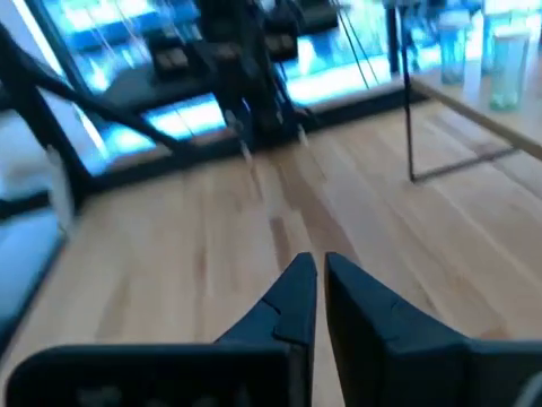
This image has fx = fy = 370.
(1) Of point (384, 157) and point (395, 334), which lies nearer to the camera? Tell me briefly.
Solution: Closer: point (395, 334)
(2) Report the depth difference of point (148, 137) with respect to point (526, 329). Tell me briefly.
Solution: by 35.2 cm
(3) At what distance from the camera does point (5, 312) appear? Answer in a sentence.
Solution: It's 47.2 cm away.
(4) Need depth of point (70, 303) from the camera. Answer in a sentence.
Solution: It's about 45.6 cm away.
